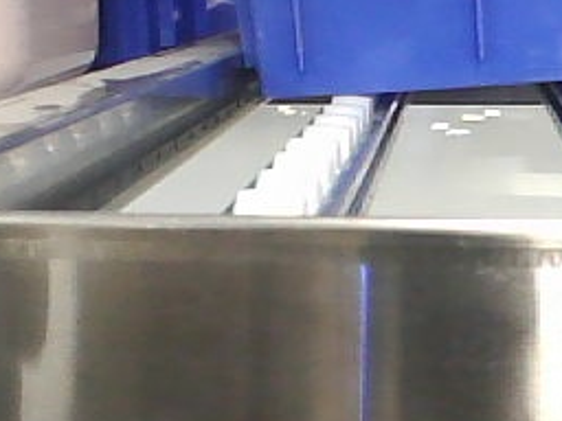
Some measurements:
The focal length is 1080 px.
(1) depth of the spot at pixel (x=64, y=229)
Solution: 22.8 centimeters.
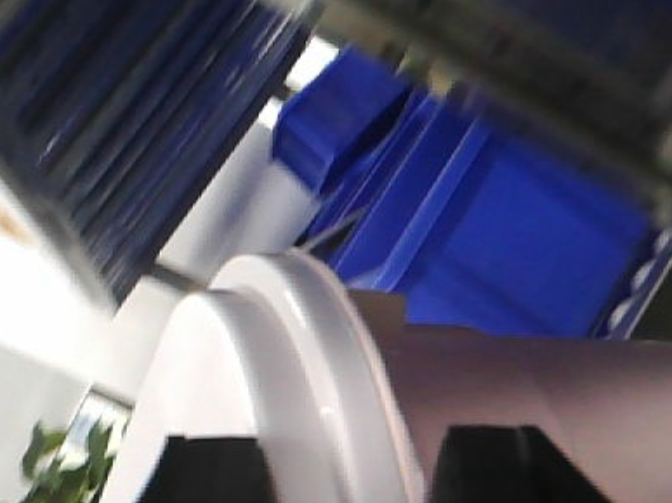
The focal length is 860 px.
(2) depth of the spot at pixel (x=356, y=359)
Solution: 12.0 centimeters.
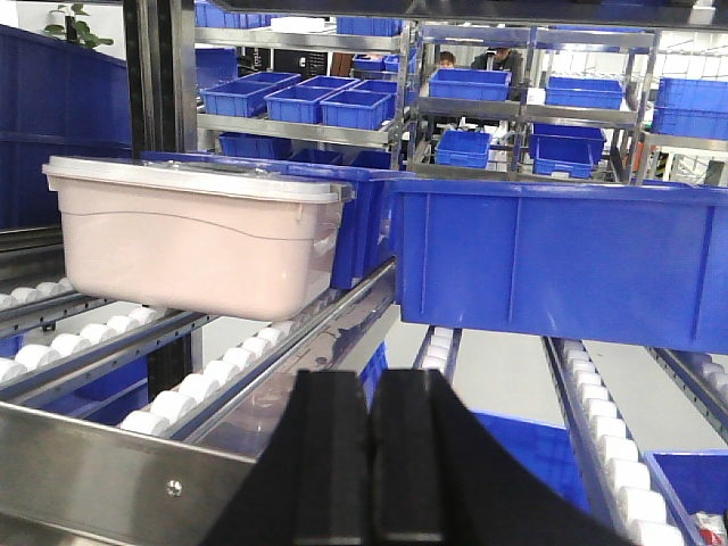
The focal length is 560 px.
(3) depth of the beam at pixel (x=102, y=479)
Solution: 31.1 centimeters.
